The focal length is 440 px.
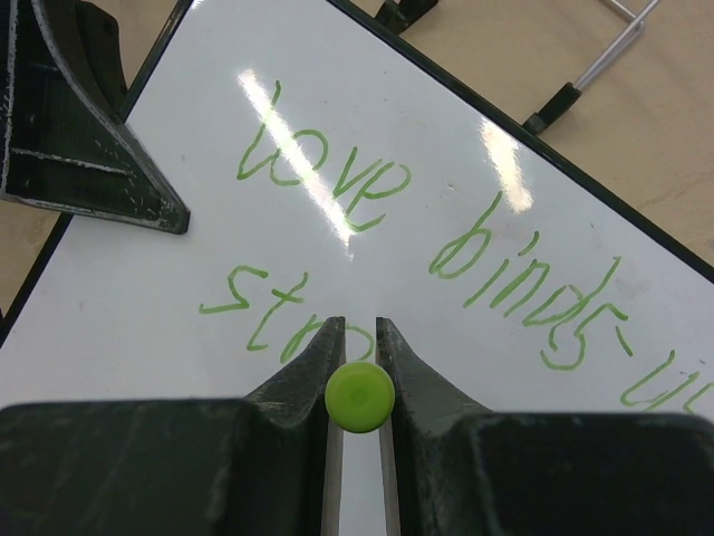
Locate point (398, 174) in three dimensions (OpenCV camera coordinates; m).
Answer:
(0.016, -0.047, 0.208)

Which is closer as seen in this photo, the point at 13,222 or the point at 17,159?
the point at 17,159

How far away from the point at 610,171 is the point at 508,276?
0.20 metres

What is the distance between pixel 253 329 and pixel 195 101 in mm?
118

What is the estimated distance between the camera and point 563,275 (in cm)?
20.7

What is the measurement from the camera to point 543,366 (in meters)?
0.21

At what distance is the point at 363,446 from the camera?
22.8cm

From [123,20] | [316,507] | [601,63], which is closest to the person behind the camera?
[316,507]

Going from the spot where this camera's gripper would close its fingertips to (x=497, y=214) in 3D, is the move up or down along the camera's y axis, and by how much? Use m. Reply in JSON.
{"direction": "up", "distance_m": 0.046}

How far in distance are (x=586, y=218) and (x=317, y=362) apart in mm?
157

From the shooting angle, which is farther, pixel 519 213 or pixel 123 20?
pixel 123 20

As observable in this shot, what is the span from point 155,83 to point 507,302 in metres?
0.20

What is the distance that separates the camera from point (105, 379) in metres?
0.24

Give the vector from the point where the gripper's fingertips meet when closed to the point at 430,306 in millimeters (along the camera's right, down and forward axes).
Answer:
(33, -2, 66)

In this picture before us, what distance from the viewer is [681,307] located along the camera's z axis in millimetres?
205

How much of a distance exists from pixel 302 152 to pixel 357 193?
0.03m

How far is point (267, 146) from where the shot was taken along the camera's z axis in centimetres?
21.4

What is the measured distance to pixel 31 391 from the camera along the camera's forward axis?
0.24 meters

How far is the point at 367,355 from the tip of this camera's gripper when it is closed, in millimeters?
75

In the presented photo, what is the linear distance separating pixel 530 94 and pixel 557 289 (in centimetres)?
22.9

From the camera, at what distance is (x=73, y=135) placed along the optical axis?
0.705 ft

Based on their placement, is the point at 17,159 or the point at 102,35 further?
the point at 102,35

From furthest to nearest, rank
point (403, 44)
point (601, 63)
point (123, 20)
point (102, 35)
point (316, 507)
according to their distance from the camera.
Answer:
point (123, 20), point (601, 63), point (102, 35), point (403, 44), point (316, 507)

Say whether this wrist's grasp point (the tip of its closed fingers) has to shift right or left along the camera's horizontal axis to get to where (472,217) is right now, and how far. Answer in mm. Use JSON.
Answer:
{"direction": "right", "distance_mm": 52}

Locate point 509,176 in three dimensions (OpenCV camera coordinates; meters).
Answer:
(0.066, -0.045, 0.202)

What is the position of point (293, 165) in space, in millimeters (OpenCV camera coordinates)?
(-35, -53, 214)

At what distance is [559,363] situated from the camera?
213 millimetres
